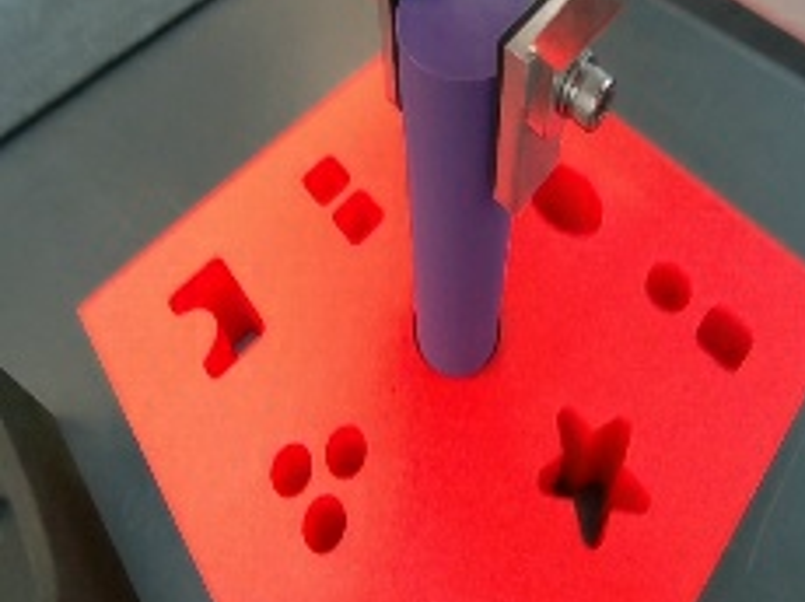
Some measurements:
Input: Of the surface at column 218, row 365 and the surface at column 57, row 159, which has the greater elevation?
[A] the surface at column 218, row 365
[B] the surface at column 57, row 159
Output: [A] the surface at column 218, row 365
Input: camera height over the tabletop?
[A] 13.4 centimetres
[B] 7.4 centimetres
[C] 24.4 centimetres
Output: [C] 24.4 centimetres
